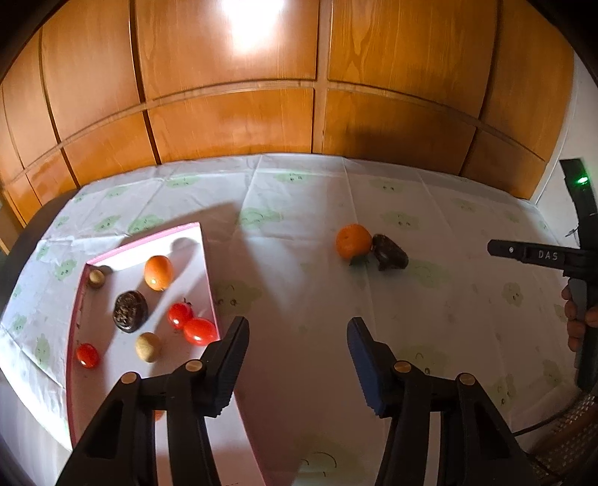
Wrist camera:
What's the depth of the surface at (384, 395) in this frame (centimeters)?
Answer:
6.5
What's the camera depth reading for the surface at (456, 125) (centimeters)?
Answer:
35.5
What is the distance between the camera and the surface at (168, 169) (centimeters)?
Answer:
40.7
Is the surface at (429, 253) less than 20 cm away from where the picture was taken?
Answer:
no
Depth of the surface at (345, 89) from the viewer (centimeters)?
Answer:
34.3
Depth reading at the surface at (258, 196) (centimeters)?
Answer:
33.6
